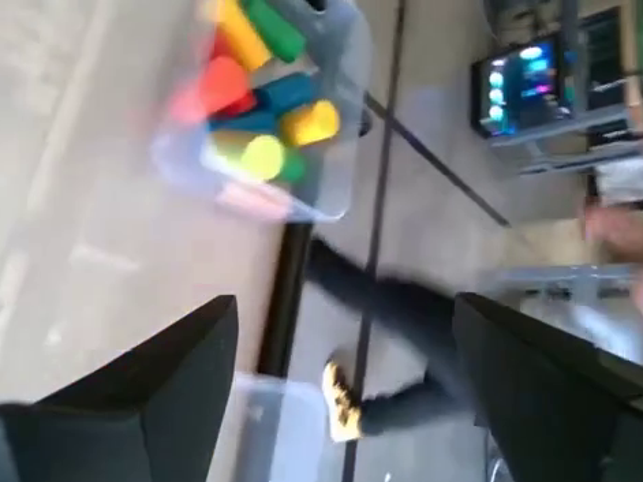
Would you mind estimating how wide the yellow block at pixel (311, 122) is? Use mm. Roughly is fine. Tell me briefly.
In reality, the yellow block at pixel (311, 122) is 28 mm wide.
How long is the yellow block at pixel (311, 122)? Use mm. Roughly is fine. Tell me briefly.
Judging from the image, the yellow block at pixel (311, 122) is about 49 mm long.
